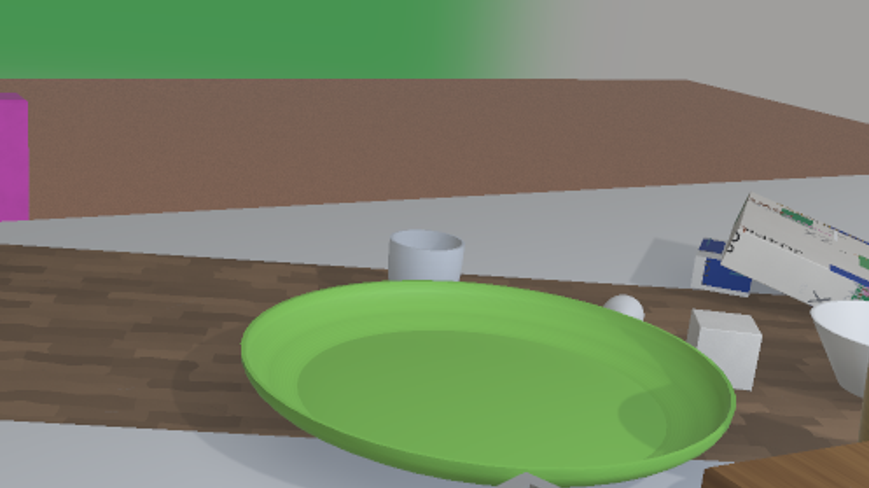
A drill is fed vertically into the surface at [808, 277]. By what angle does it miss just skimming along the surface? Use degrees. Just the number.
0
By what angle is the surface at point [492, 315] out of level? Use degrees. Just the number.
28
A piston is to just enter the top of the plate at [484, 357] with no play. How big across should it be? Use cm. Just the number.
23.6
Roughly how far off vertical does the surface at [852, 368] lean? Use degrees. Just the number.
31
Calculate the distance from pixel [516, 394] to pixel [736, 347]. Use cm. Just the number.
13.2
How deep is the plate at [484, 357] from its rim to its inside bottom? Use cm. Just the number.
2.1
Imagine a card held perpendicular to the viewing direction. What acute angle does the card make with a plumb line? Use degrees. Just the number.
16
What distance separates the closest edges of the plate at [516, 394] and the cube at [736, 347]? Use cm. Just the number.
1.2
